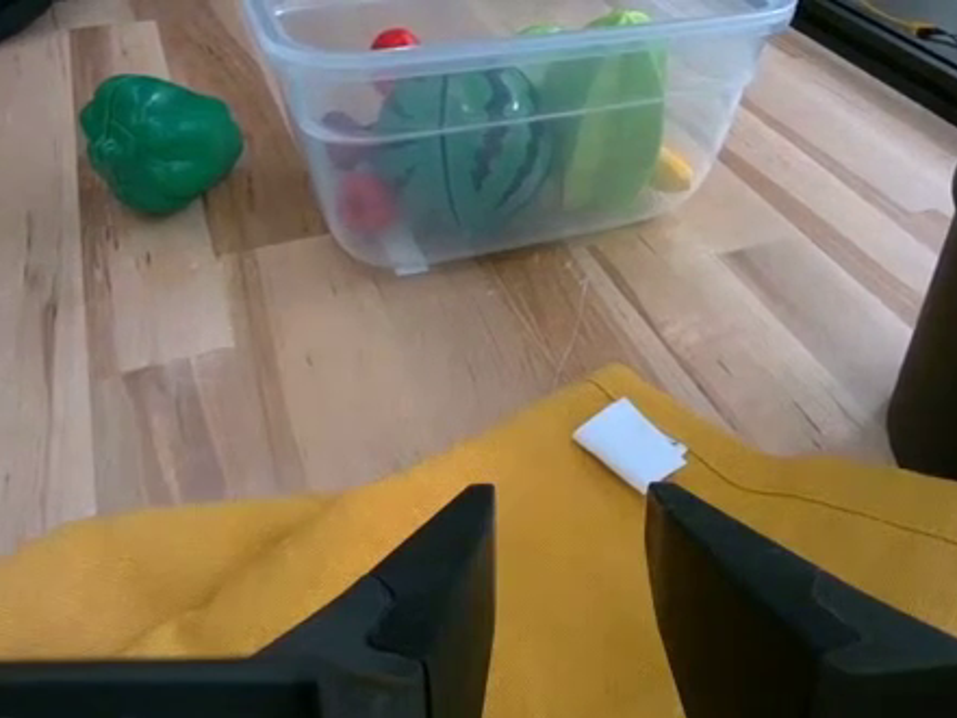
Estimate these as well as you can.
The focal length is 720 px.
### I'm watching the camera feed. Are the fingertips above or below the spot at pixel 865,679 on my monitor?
Above

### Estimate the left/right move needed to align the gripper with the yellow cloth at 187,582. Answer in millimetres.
Left: 82 mm

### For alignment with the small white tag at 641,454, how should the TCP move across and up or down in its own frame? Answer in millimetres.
Right: 24 mm; down: 24 mm

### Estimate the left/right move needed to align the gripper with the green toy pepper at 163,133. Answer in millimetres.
Left: 131 mm

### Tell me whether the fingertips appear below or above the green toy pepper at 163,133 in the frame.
Below

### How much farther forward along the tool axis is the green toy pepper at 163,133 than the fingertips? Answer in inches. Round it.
Approximately 7 in

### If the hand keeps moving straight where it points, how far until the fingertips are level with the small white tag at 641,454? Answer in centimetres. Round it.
Approximately 7 cm

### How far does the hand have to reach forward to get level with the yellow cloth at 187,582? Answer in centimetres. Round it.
Approximately 4 cm

